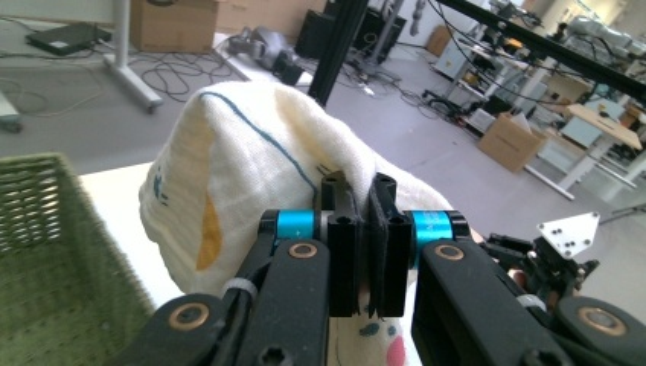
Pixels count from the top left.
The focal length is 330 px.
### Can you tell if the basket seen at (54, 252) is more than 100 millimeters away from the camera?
Yes.

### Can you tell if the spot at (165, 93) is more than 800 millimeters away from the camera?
Yes.

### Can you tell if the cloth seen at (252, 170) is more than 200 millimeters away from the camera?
No.

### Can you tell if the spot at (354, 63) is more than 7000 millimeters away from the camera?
No.

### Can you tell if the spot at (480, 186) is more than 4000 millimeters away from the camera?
No.

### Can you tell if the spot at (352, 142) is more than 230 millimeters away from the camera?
No.

